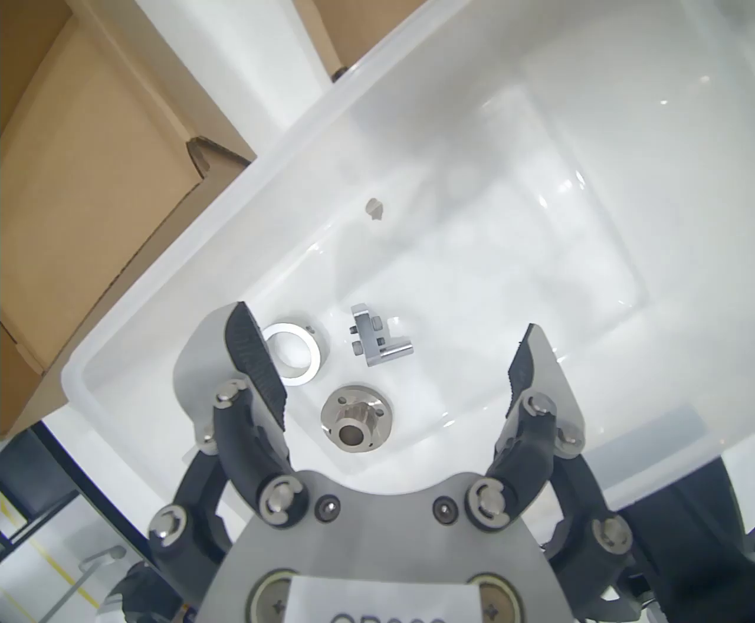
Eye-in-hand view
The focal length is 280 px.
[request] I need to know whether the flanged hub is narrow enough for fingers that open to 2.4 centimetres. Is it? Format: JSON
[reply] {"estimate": false}
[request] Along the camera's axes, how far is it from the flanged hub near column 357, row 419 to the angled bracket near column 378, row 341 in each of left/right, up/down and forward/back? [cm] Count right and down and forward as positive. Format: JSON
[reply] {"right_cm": 1.6, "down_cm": -5.8, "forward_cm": -1.5}
